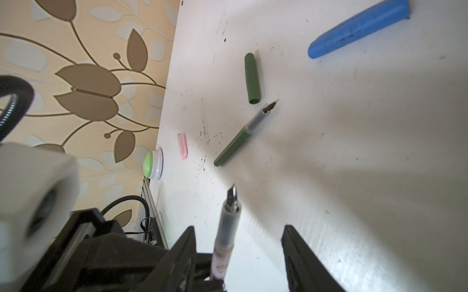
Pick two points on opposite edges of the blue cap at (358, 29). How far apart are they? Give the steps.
True size ≈ 1.6 cm
Edges: (353, 16), (362, 37)
Apparent size = √((362 − 353)² + (37 − 16)²) = 23 px
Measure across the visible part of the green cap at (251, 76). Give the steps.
True size ≈ 6.0 cm
Edges: (248, 53), (255, 103)
Apparent size = √((255 − 248)² + (103 − 53)²) = 50 px
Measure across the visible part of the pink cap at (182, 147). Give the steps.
True size ≈ 5.7 cm
Edges: (181, 133), (184, 159)
Apparent size = √((184 − 181)² + (159 − 133)²) = 26 px
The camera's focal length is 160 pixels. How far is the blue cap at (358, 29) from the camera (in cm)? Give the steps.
Depth = focal length × true size ÷ apparent size = 160 × 1.6 ÷ 23 = 11.1 cm
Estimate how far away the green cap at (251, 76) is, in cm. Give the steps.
Depth = focal length × true size ÷ apparent size = 160 × 6.0 ÷ 50 = 19.2 cm
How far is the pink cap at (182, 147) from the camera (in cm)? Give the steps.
Depth = focal length × true size ÷ apparent size = 160 × 5.7 ÷ 26 = 35.1 cm
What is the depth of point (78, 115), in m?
0.477
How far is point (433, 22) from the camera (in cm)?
8.9
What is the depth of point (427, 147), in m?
0.086
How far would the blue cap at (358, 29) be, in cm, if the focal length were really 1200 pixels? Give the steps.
Depth = focal length × true size ÷ apparent size = 1200 × 1.6 ÷ 23 = 83.5 cm
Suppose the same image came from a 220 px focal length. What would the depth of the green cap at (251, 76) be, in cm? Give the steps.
Depth = focal length × true size ÷ apparent size = 220 × 6.0 ÷ 50 = 26.4 cm
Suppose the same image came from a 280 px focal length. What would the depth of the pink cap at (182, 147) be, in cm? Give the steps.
Depth = focal length × true size ÷ apparent size = 280 × 5.7 ÷ 26 = 61.4 cm
